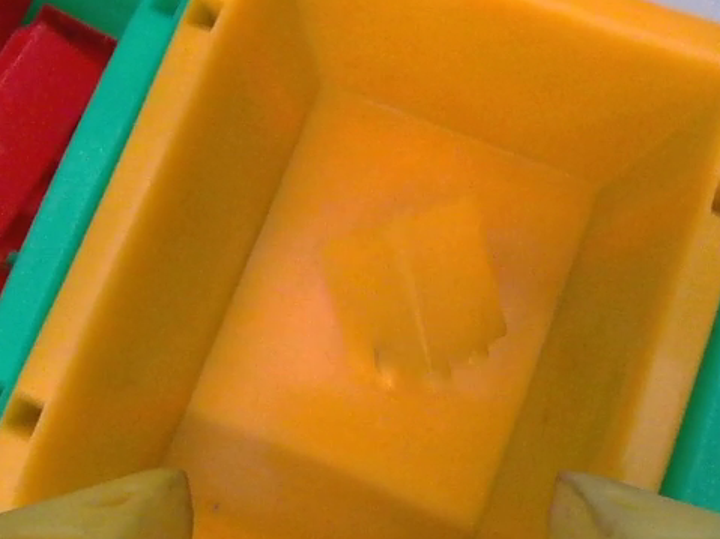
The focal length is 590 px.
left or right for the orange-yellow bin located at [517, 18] right
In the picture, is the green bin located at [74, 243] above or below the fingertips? above
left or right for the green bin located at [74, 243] left
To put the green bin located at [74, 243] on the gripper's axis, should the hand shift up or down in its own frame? up
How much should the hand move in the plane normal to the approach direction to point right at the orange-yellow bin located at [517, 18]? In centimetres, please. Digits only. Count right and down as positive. [3.1, -6.7]
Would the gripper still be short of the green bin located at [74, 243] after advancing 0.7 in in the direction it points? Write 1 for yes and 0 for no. 1
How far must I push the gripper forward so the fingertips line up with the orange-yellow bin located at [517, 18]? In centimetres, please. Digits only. 6.9
